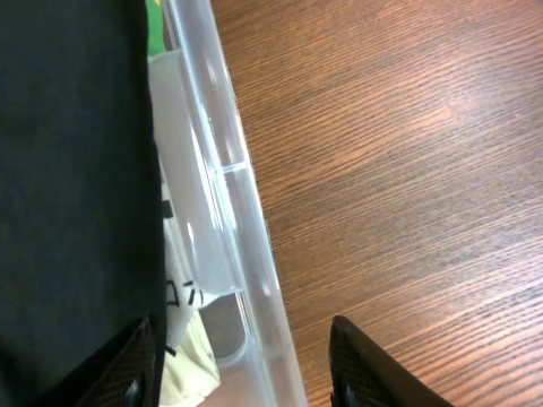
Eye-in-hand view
The left/right displacement of the black cloth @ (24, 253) relative to the tool tip is 0.131 m to the left.
For the fingertips to be even with the black cloth, the arm must advance 0.111 m.
